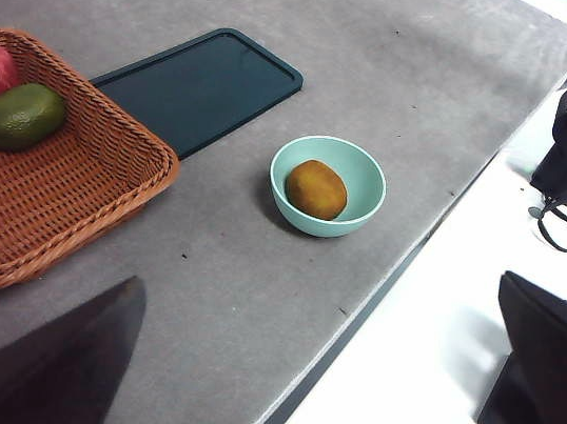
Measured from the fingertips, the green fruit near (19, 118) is 44.7 cm away.
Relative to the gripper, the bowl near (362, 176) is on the right.
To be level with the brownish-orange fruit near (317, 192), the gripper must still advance 34.3 cm.
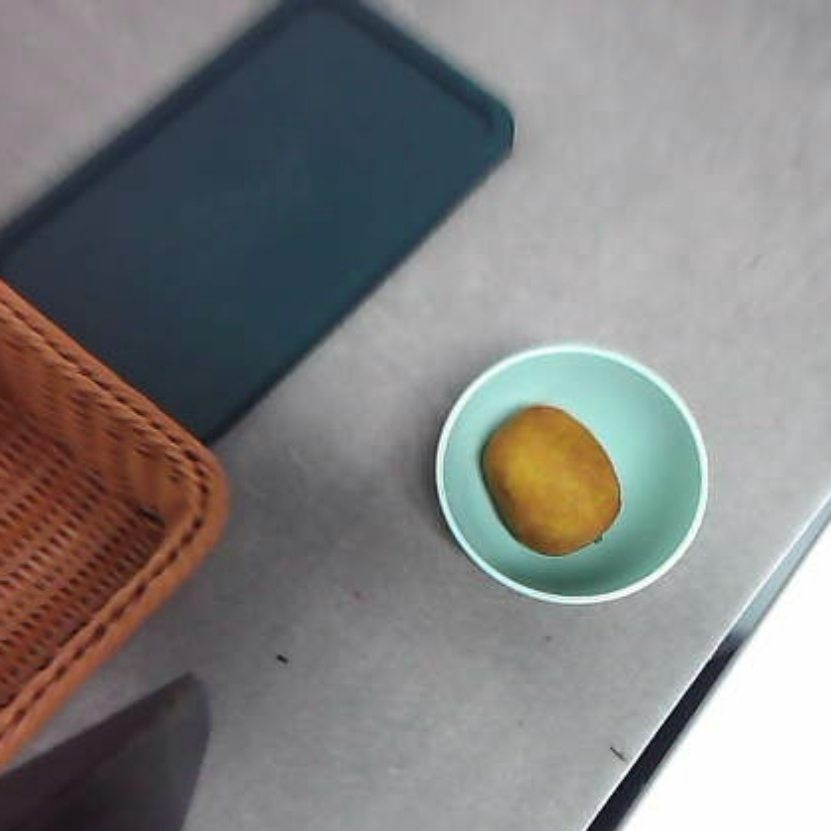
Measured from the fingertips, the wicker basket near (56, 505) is 36.8 cm away.
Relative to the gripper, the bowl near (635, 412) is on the right.
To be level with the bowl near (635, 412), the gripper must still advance 31.1 cm.
